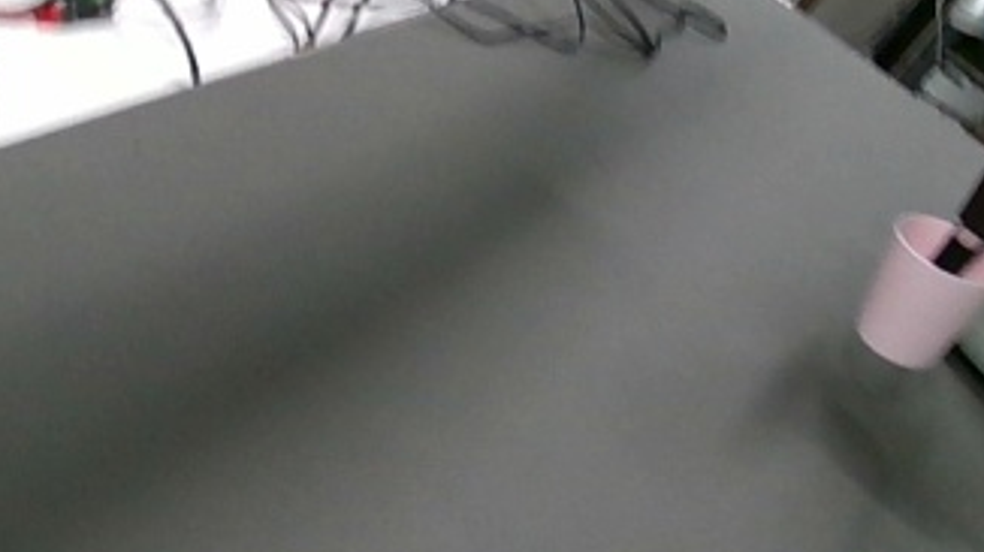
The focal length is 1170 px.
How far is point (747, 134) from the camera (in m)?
1.063
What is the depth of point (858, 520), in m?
0.708
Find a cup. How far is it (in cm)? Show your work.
Location: (922, 306)
Edge pixels: (882, 256), (964, 328)
Apparent span = √((964 - 882)² + (328 - 256)²) = 109 px
True span ≈ 7.2 cm
Distance = focal length · true span / apparent span = 1170 · 7.2 / 109 = 77.3 cm
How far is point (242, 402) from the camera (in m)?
0.553
